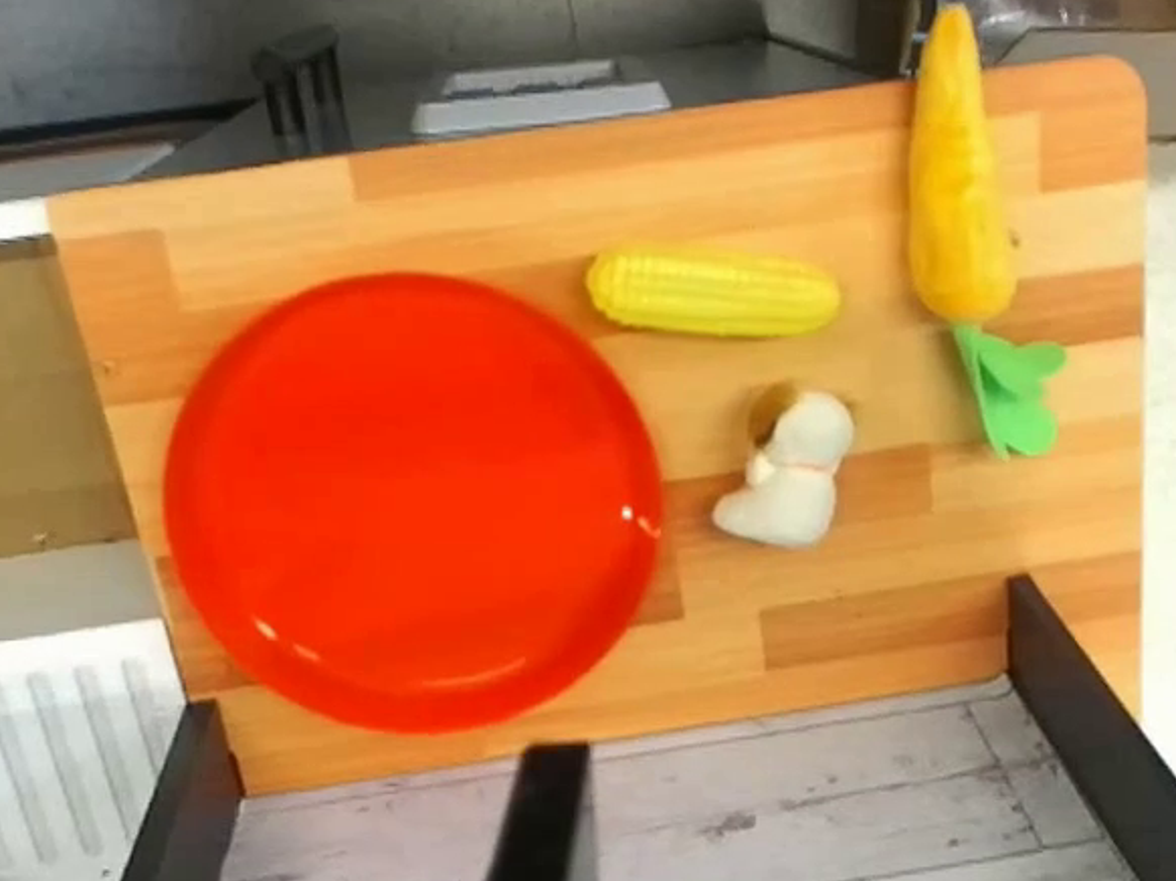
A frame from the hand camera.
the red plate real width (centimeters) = 18.8
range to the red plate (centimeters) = 57.1
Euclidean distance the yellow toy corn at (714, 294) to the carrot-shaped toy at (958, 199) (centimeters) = 9.1
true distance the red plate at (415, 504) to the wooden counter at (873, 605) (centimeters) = 18.8
